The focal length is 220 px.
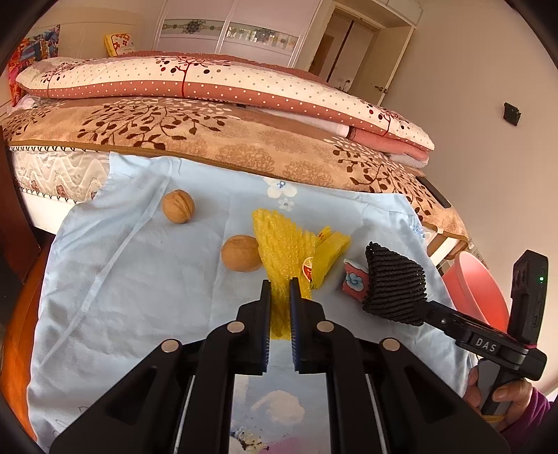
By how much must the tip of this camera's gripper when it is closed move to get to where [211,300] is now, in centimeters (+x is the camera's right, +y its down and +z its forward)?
(-5.5, 2.2, 3.3)

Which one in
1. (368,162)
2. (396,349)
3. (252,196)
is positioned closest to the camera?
(396,349)

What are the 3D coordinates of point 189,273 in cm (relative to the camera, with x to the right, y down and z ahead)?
(-7.8, 3.8, 17.2)

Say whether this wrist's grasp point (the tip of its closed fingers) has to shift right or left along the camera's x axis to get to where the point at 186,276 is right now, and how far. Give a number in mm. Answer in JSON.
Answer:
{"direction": "left", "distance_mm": 79}

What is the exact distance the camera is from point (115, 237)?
0.16 meters

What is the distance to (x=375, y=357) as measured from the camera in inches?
2.44

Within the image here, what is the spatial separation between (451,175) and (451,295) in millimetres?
1493

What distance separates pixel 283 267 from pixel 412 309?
16.4 cm

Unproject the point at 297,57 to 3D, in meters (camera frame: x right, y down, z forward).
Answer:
(0.201, -1.929, 1.827)

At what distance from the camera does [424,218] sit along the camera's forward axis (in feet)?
1.57

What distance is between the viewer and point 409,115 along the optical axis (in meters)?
1.67

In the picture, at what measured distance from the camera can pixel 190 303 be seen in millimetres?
154

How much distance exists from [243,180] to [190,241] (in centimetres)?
11.5

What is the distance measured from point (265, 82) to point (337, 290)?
52.6 cm

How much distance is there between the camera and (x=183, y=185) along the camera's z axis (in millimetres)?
240

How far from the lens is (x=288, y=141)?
1.425 feet

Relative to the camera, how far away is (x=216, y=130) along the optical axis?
37.9cm

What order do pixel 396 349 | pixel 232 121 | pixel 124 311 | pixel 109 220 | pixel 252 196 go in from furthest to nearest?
pixel 232 121 > pixel 252 196 > pixel 109 220 > pixel 124 311 > pixel 396 349

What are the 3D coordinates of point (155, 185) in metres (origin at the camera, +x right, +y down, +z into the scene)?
(-0.143, -0.051, 0.213)

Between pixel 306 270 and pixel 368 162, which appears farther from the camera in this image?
pixel 368 162

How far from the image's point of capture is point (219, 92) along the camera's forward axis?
462mm

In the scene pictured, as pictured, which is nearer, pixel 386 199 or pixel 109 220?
pixel 109 220

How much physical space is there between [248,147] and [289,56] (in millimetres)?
2301

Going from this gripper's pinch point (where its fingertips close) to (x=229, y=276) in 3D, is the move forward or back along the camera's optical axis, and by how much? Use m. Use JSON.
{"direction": "forward", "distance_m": 0.055}

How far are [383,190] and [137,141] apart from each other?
52.0cm

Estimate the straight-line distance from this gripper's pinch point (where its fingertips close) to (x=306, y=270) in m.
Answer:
0.02
